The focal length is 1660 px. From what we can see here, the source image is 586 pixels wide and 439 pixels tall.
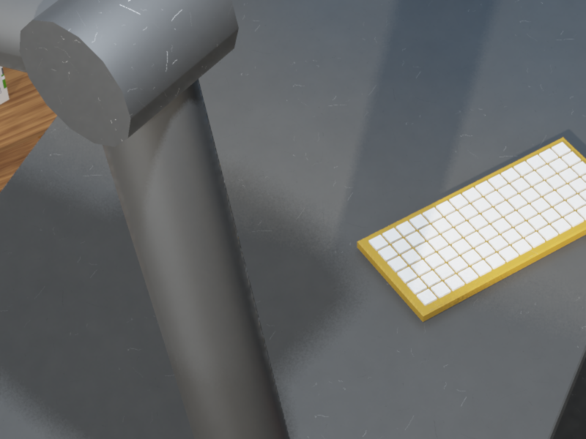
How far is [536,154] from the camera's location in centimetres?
198.4

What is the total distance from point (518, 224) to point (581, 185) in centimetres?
9.7

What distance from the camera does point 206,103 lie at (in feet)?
6.79

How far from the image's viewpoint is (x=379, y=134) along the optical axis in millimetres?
2030

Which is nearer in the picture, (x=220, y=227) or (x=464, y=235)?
(x=220, y=227)

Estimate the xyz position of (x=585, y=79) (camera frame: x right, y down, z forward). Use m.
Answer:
(0.369, -0.177, 2.087)

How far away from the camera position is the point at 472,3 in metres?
2.19

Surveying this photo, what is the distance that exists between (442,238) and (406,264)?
0.06 metres

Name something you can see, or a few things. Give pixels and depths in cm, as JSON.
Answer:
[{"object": "keyboard", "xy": [483, 230], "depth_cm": 190.3}]

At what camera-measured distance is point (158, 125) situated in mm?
1174

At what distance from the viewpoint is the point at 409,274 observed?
6.113 feet

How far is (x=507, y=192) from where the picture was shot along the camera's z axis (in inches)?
76.45

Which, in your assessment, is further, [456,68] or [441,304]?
[456,68]

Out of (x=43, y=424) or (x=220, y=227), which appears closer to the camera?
(x=220, y=227)

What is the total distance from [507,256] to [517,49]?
362 mm

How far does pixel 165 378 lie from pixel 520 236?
0.44 meters

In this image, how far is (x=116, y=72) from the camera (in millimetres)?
1102

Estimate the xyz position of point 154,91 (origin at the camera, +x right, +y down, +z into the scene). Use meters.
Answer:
(-0.095, -0.088, 1.129)
